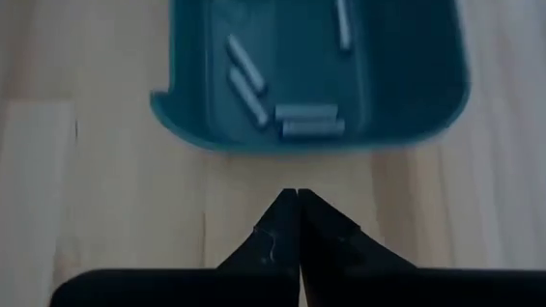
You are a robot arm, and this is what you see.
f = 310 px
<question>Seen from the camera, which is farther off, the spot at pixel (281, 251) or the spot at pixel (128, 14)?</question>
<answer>the spot at pixel (128, 14)</answer>
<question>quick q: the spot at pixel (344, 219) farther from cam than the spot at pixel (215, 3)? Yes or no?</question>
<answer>no</answer>
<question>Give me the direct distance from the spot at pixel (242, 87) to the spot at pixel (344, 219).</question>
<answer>14.9 cm</answer>
